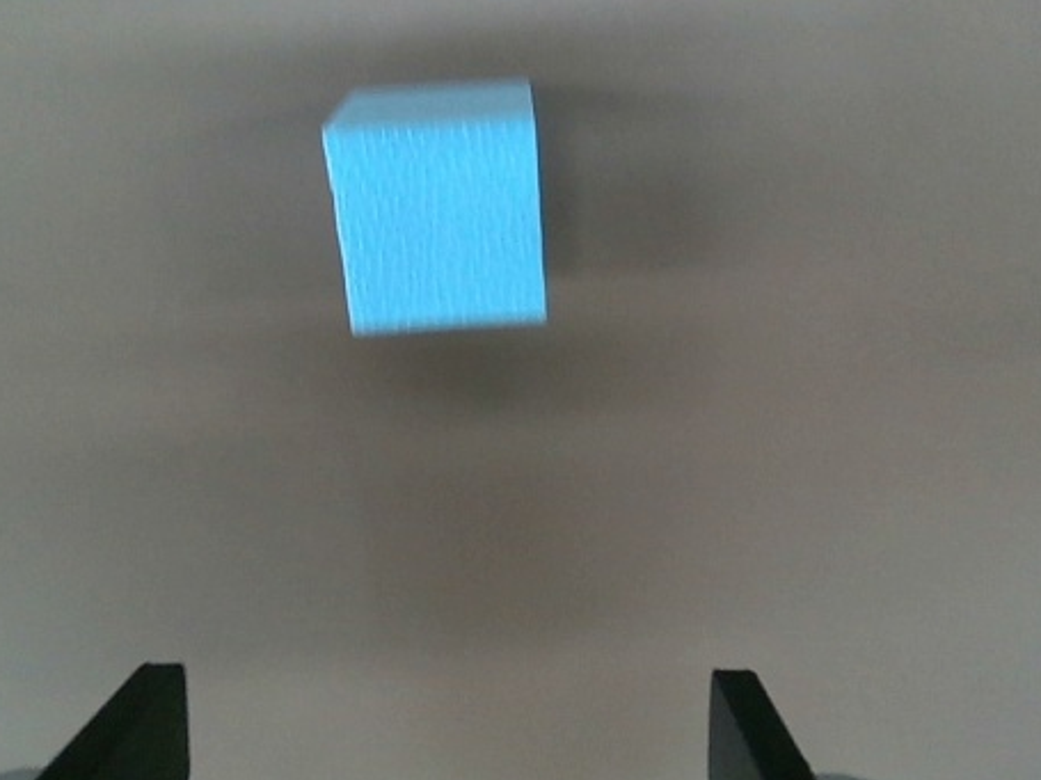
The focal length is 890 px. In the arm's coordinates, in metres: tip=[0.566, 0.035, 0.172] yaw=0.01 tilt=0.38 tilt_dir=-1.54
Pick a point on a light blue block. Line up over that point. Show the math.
Light blue block: at (433, 163)
Spot straight below the gripper: (474, 296)
Offset right in the picture ≈ -0.007 m
Offset up in the picture ≈ 0.064 m
Picture right, in the arm's axes = (cos(yaw), sin(yaw)) = (cos(0.01), sin(0.01)) = (1.000, 0.010)
Picture up, in the arm's axes = (-sin(yaw), cos(yaw)) = (-0.010, 1.000)
Move = offset right × picture right + offset up × picture up = -0.007 × (1.000, 0.010) + 0.064 × (-0.010, 1.000) = (-0.008, 0.064) m
Target = tip + move = (0.566, 0.035) + (-0.008, 0.064) = (0.558, 0.099) m
Distance to move = √((-0.008)² + 0.064²) = 0.064 m
Lined up already (within 0.02 m)? 0.064 ≥ 0.02, so no
